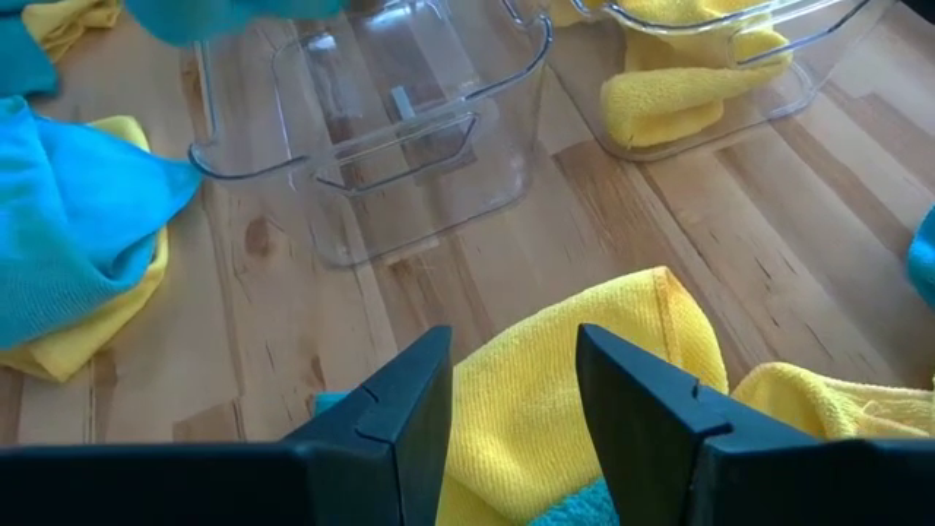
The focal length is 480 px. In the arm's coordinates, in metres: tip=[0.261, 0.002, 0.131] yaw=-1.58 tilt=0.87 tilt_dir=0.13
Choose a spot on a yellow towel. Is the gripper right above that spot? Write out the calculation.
Yellow towel: at (529, 389)
Going straight down, the gripper lands at: (537, 425)
Offset right in the image ≈ -0.002 m
Offset up in the image ≈ 0.014 m
Image right, in the arm's axes = (cos(yaw), sin(yaw)) = (cos(-1.58), sin(-1.58)) = (-0.009, -1.000)
Image up, in the arm's axes = (-sin(yaw), cos(yaw)) = (1.000, -0.009)
Move = offset right · image right + offset up · image up = -0.002 · (-0.009, -1.000) + 0.014 · (1.000, -0.009) = (0.014, 0.002) m
Goal = tip + move = (0.261, 0.002) + (0.014, 0.002) = (0.275, 0.004) m
Length of the move = √(0.014² + 0.002²) = 0.014 m
Lined up (within 0.02 m)? 0.014 < 0.02, so yes
